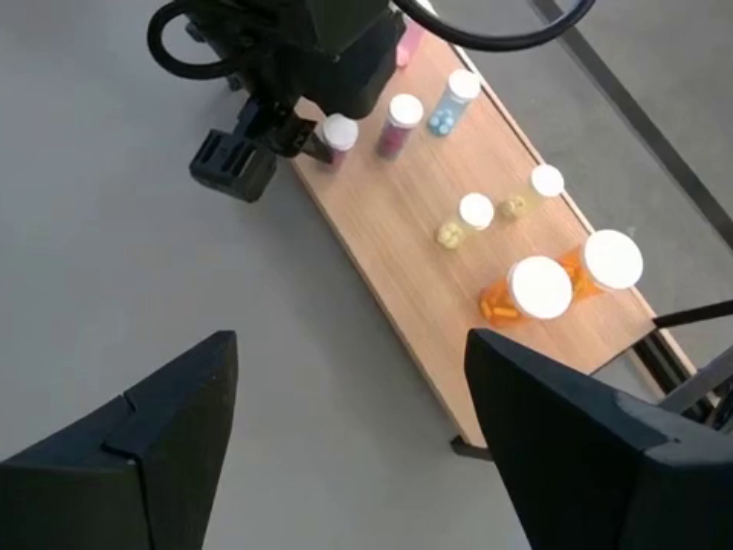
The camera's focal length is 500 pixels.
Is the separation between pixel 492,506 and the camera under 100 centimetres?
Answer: Yep.
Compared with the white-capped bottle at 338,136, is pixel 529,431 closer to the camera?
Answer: Yep.
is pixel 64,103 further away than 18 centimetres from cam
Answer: Yep.
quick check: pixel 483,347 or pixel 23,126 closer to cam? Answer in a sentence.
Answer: Pixel 483,347 sits closer.
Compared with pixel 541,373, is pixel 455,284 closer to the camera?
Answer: Nope.
